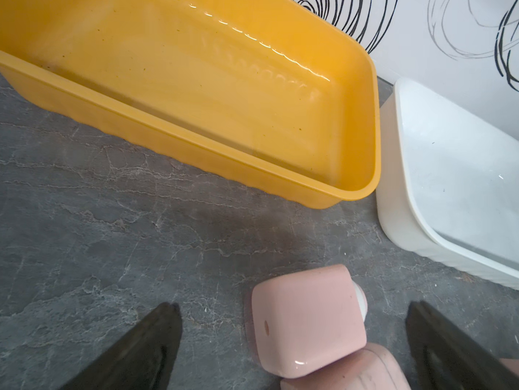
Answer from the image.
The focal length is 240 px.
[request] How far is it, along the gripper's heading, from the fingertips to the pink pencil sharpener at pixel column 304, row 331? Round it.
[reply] 3 cm
